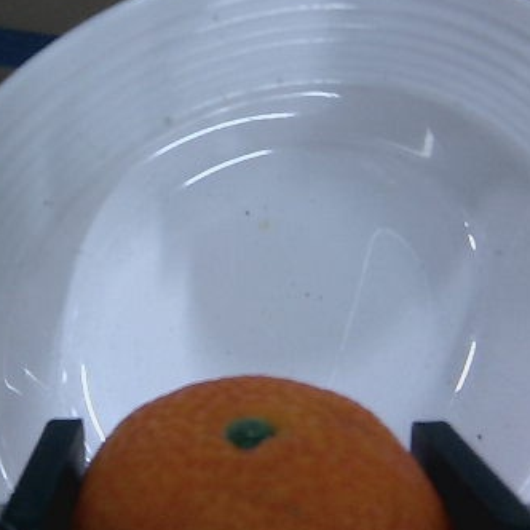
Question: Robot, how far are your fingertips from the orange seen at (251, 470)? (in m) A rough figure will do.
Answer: about 0.02 metres

